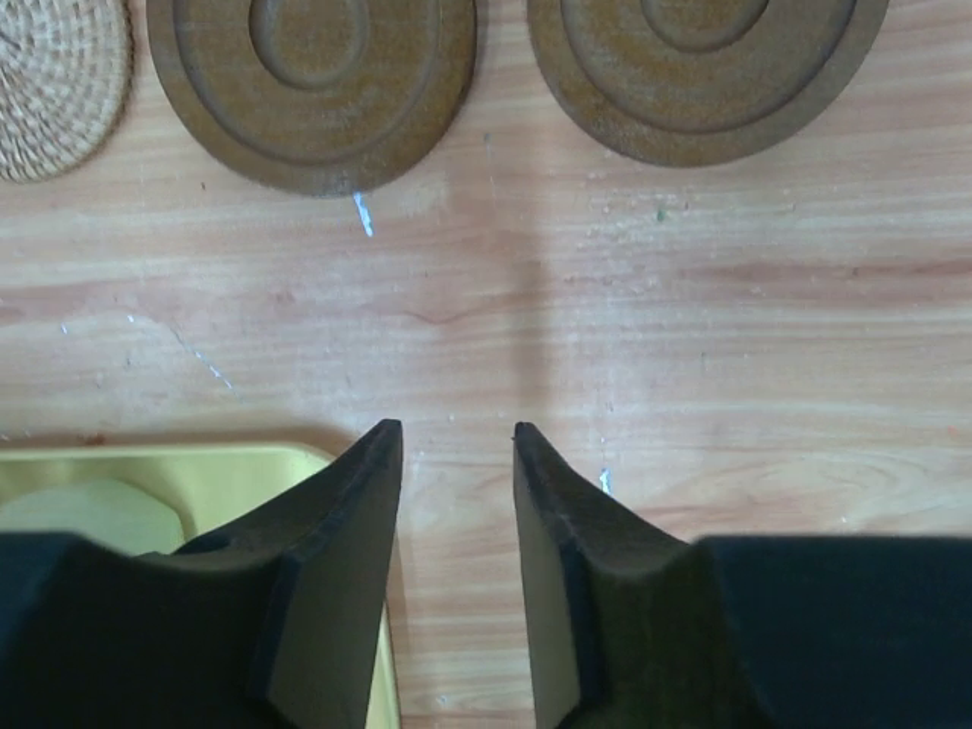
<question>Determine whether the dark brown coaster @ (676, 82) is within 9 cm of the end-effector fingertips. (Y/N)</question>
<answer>N.</answer>
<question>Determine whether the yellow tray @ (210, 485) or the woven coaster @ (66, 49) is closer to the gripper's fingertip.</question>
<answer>The yellow tray.</answer>
